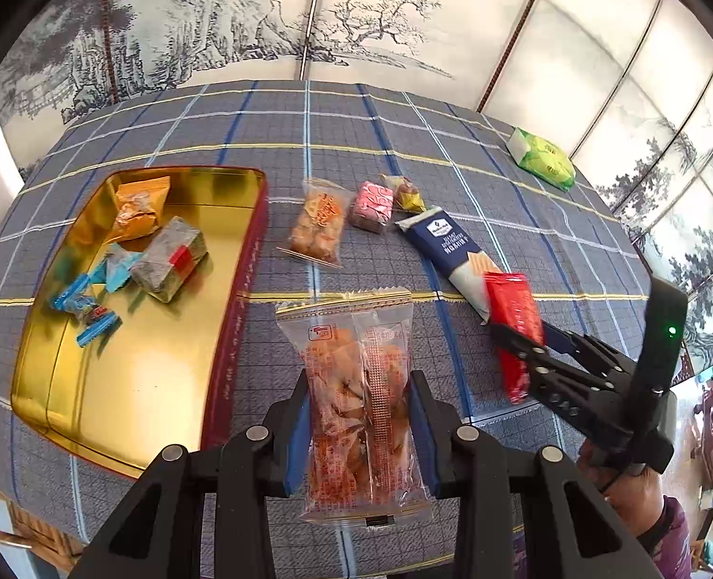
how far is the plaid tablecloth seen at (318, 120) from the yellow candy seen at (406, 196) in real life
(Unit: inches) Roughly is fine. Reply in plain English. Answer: The real-world distance between the yellow candy seen at (406, 196) and the plaid tablecloth seen at (318, 120) is approximately 8 in.
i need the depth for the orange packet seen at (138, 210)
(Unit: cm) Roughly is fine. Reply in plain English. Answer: In camera coordinates, the orange packet seen at (138, 210) has a depth of 19 cm.
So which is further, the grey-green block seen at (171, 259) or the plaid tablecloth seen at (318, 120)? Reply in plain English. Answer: As for the grey-green block seen at (171, 259) and the plaid tablecloth seen at (318, 120), the farther away is the plaid tablecloth.
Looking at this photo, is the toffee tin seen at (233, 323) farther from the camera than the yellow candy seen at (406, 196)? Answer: No.
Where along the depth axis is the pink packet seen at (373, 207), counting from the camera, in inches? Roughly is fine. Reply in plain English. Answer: The depth of the pink packet seen at (373, 207) is 10 in.
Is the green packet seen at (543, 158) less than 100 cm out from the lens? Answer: Yes.
